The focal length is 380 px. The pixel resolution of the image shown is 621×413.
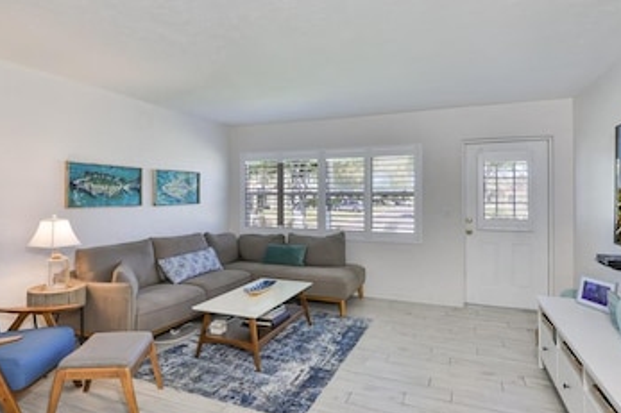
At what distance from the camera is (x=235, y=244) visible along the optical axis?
533cm

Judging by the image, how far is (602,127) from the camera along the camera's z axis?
10.5ft

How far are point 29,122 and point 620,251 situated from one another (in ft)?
15.7

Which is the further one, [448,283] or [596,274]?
[448,283]

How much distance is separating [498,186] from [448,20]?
2772 millimetres

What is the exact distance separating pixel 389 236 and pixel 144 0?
3.86 metres

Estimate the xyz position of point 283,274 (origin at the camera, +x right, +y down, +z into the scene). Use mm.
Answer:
(-342, 811, 4579)

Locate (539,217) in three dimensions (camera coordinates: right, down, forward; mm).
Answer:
(2556, 107, 4336)

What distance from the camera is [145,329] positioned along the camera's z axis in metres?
3.18

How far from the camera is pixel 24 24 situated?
2182mm

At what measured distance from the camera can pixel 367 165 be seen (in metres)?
5.02

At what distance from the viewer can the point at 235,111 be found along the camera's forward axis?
15.3 ft

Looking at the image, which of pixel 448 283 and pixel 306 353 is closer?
pixel 306 353

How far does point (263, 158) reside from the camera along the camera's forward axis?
18.4ft

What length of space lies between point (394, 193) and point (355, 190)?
1.73ft

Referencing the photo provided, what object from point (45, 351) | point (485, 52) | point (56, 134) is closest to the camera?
point (45, 351)

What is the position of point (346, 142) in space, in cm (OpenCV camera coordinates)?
(47, -89, 513)

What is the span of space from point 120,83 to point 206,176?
6.70ft

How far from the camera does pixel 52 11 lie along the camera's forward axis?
203cm

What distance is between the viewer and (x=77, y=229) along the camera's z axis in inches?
139

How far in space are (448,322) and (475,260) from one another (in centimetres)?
98

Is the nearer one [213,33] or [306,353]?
[213,33]

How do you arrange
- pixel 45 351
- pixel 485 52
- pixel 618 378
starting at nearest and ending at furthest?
pixel 618 378 < pixel 45 351 < pixel 485 52
